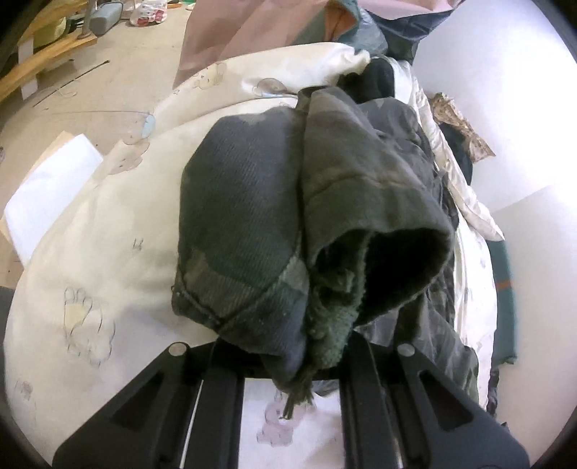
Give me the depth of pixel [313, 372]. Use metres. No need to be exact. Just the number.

0.07

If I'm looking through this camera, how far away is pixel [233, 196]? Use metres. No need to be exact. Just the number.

0.06

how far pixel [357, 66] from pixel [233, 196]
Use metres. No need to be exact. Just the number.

0.35

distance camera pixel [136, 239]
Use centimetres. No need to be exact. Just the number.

13

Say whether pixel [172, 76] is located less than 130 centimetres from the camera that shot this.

yes

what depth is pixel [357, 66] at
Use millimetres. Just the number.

270

